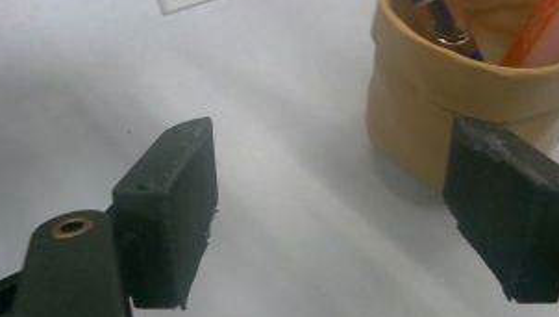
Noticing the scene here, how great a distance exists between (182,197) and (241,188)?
0.097 m

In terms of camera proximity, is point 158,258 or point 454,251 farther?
point 454,251

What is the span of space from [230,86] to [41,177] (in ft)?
0.329

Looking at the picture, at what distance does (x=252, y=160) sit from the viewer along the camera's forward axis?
0.185 metres

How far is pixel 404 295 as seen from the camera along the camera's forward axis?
0.469ft

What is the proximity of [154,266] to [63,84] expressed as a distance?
0.637 feet

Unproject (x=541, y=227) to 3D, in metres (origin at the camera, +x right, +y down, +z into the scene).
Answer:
(0.047, 0.012, 0.070)

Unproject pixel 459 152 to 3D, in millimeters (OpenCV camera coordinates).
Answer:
(43, -1, 93)

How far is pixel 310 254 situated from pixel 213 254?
3.9cm

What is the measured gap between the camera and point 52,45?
9.91 inches

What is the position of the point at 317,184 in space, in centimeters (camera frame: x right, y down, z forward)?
(1.6, 1.1, 17.3)

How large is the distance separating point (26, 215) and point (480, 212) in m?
0.188

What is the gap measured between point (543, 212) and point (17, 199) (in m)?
0.209

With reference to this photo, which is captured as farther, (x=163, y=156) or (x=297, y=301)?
(x=297, y=301)

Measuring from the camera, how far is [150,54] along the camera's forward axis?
235 millimetres

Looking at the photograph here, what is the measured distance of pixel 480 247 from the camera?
3.44 inches

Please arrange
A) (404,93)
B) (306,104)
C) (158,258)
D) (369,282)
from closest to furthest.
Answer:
(158,258) → (404,93) → (369,282) → (306,104)

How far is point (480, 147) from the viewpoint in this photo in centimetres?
8.5

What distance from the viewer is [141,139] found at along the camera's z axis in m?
0.201

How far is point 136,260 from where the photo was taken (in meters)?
0.075

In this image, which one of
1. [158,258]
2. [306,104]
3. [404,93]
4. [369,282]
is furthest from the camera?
[306,104]

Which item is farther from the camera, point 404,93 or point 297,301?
point 297,301

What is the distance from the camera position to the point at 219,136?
19.5 cm
